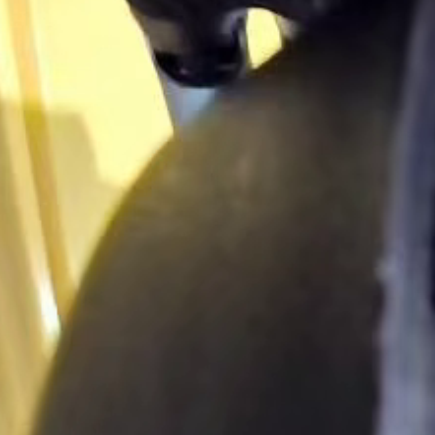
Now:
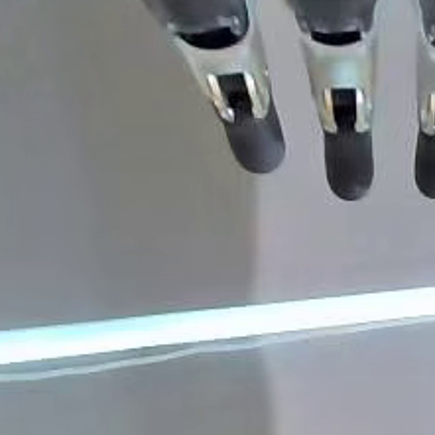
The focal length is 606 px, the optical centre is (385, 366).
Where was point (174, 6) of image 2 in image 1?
on the gripper
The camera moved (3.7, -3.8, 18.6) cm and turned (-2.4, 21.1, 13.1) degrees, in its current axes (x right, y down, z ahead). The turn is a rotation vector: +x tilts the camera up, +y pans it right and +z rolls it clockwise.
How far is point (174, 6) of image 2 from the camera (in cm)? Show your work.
Match in image 1: it moves with the camera, so can't triangulate
Depth ≈ 10.7 cm
